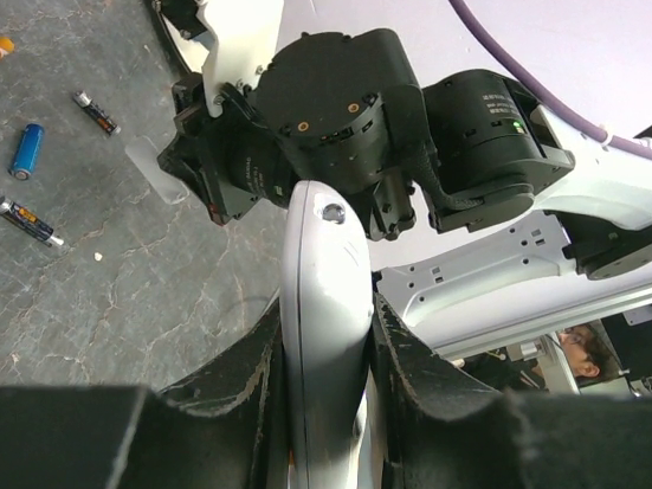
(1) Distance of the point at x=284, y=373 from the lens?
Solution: Estimated at 104 mm.
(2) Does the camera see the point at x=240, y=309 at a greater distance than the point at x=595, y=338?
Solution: no
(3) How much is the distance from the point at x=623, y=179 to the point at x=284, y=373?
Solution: About 306 mm.
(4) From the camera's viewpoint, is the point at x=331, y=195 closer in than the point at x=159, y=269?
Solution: yes
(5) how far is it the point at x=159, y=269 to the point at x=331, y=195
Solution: Just about 310 mm.
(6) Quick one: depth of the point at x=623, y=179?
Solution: 311 mm, roughly.
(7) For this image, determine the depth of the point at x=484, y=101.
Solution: Approximately 248 mm.
